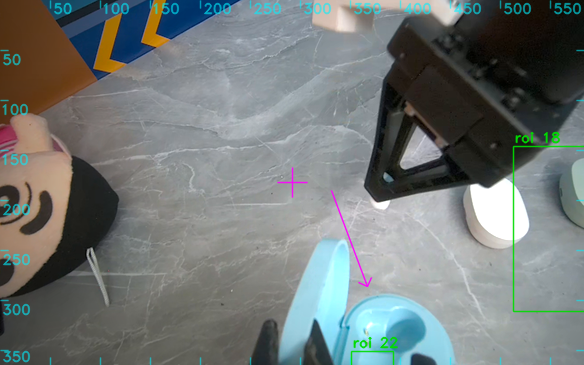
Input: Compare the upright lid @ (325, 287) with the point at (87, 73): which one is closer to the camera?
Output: the upright lid @ (325, 287)
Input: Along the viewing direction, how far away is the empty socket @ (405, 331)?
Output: 119 millimeters
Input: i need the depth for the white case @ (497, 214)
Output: 246 millimeters
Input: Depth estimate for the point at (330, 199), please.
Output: 296 millimeters
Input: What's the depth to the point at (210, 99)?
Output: 392 millimeters
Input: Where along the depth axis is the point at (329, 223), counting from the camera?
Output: 282 millimeters
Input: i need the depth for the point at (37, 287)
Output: 247 millimeters
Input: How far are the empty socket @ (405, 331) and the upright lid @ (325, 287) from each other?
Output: 44 millimeters
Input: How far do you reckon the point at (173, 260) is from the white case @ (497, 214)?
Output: 283 millimeters
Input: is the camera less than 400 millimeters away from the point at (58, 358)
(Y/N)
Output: Y
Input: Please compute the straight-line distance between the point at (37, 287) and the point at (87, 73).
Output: 332 millimeters
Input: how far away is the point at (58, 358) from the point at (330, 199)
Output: 259 millimeters
